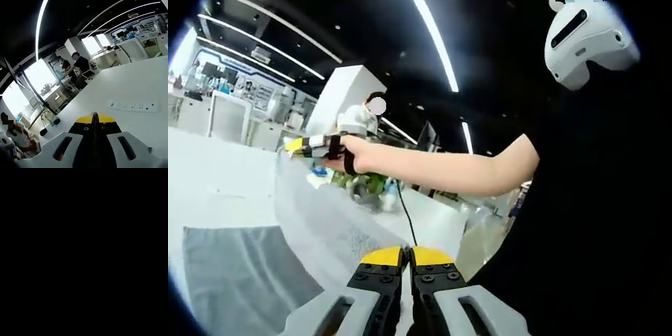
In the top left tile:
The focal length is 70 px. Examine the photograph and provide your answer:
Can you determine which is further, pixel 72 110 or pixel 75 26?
pixel 75 26

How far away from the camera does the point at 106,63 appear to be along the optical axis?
124.20 inches

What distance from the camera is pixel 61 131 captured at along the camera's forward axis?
1.399ft

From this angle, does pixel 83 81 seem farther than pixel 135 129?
Yes

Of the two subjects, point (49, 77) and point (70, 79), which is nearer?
point (70, 79)

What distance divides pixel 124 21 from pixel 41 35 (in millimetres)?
5564

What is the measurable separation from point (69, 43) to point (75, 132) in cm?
476.4

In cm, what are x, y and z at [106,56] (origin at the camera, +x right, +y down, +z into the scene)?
(102.5, -124.2, 309.8)

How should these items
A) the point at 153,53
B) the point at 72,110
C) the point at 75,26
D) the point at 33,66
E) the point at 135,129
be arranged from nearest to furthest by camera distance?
1. the point at 135,129
2. the point at 72,110
3. the point at 153,53
4. the point at 75,26
5. the point at 33,66

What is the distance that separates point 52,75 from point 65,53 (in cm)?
168.3

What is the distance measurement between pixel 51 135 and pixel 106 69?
3.267 ft

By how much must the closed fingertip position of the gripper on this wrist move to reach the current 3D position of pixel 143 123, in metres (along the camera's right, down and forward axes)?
(0.193, 0.109, 0.059)

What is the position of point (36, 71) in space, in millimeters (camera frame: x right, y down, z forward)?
(-2892, -684, 3761)

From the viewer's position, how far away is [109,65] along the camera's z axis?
3226 mm

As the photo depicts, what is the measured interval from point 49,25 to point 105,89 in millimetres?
3001

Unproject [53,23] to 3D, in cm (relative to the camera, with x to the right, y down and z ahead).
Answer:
(-124.8, -225.8, 194.6)

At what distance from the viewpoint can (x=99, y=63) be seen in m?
3.211

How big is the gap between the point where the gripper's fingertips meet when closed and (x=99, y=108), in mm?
333

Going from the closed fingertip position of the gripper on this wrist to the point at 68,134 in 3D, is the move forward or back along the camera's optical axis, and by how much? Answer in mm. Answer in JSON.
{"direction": "back", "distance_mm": 68}

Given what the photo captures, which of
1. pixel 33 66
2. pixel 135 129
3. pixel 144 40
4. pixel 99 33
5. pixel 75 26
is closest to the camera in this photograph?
pixel 135 129

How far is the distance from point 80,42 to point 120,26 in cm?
353.2

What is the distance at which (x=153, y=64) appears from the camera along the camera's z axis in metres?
0.390

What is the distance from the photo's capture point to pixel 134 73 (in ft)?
1.592

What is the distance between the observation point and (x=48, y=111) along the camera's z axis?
3.120m

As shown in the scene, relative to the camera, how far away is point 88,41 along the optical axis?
4928mm

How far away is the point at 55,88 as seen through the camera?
2377 mm

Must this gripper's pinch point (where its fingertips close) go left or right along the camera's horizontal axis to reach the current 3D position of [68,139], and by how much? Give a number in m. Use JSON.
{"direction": "left", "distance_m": 0.044}
